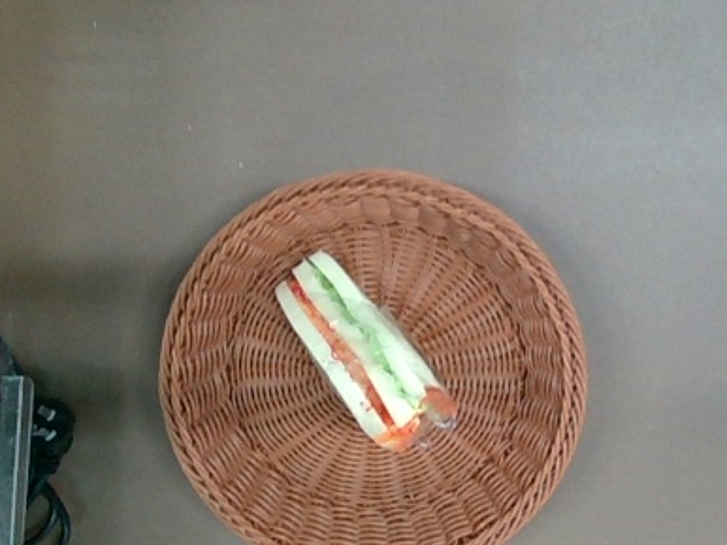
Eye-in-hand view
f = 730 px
What's the 3D distance the spot at pixel [543, 274] to the spot at pixel [550, 100]? (Unit: inches) Leave out the unit. Answer: 5.2
Tell me the distance from the camera to the spot at pixel [44, 506]. (Unit: inches) Leave out the unit. Answer: 23.0
Out of the spot at pixel [543, 274] and the spot at pixel [104, 244], which is closer in? Answer: spot at pixel [543, 274]
How far apart, point to point, are the spot at pixel [528, 353] and the spot at pixel [44, 506]? (Unit: inches) Leave out the unit. Answer: 15.6
Distance of the spot at pixel [104, 244] relative to the spot at pixel [601, 359]? (Unit: inches) Leave out the unit. Answer: 15.2
Can you tell how far the spot at pixel [528, 353] is from the camera? (Unit: inches) Leave out the unit. Answer: 20.8
